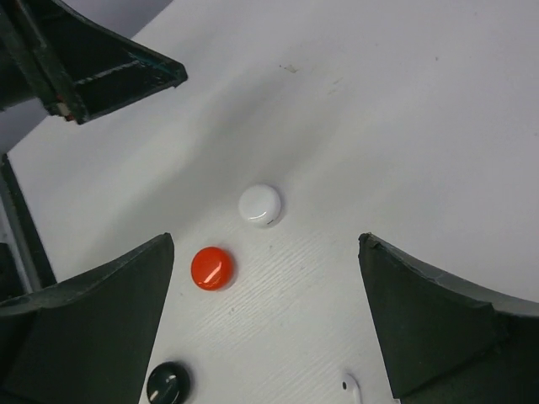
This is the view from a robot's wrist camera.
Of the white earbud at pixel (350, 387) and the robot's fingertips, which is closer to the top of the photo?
The robot's fingertips.
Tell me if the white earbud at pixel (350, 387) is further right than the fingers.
Yes.
